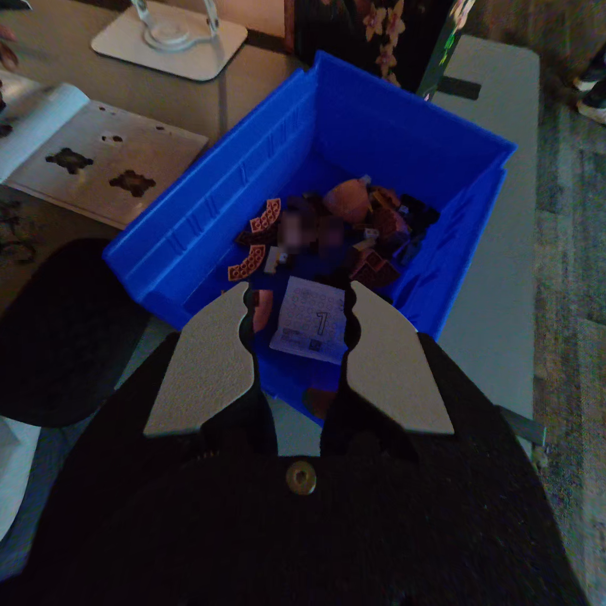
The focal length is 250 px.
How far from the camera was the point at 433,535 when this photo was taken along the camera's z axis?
0.139ft

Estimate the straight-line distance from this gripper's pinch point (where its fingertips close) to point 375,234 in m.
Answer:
0.184

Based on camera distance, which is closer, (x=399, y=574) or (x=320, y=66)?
(x=399, y=574)

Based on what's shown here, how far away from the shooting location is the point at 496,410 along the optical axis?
67 millimetres

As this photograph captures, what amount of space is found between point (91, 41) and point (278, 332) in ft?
1.980

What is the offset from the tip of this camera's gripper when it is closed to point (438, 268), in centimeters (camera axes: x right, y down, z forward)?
(11.4, -1.8, 6.8)

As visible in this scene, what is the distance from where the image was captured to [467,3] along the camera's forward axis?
27.7 cm

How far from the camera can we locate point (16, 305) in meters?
0.247

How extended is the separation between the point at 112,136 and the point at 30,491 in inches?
17.37

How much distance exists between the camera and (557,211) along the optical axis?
1188mm

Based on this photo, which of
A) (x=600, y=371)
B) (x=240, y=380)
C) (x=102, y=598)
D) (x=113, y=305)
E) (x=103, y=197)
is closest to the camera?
(x=102, y=598)

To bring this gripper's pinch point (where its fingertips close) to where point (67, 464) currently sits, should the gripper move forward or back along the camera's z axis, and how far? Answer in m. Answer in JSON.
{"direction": "back", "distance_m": 0.088}

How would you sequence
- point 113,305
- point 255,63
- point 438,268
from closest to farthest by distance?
point 438,268, point 113,305, point 255,63

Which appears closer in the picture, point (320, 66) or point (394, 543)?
point (394, 543)

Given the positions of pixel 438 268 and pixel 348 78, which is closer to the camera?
pixel 438 268

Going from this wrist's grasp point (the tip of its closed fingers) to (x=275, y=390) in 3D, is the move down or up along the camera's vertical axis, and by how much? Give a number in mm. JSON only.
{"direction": "down", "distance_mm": 76}

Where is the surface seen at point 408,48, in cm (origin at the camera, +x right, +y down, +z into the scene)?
(12.9, -31.0, 31.0)

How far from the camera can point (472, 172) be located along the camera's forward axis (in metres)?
0.262

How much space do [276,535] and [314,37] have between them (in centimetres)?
56.3

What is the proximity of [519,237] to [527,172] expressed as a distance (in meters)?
0.117

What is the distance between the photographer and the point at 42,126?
346 millimetres

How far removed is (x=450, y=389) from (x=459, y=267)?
144 millimetres

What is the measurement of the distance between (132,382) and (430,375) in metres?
0.086

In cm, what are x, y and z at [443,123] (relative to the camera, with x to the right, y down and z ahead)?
(13.5, -17.2, 24.4)

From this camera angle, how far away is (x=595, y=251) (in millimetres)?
1117

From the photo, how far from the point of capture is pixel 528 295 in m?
0.291

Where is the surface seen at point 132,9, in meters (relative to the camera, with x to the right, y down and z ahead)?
(-0.308, -0.530, 0.460)
